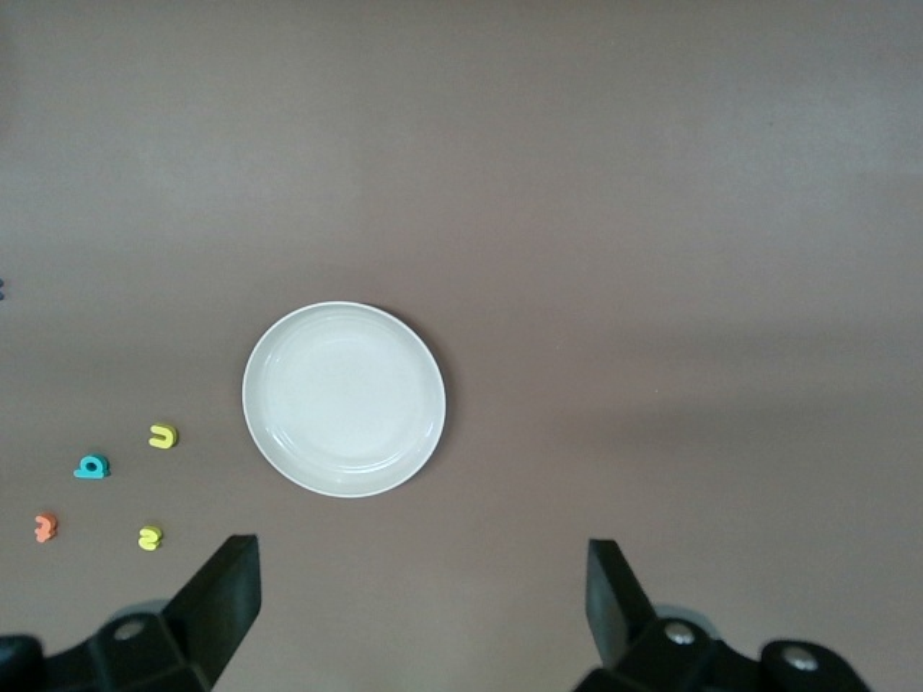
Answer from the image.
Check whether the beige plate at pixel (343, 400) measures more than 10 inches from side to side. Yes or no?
No
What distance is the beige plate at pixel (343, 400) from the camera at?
22 inches
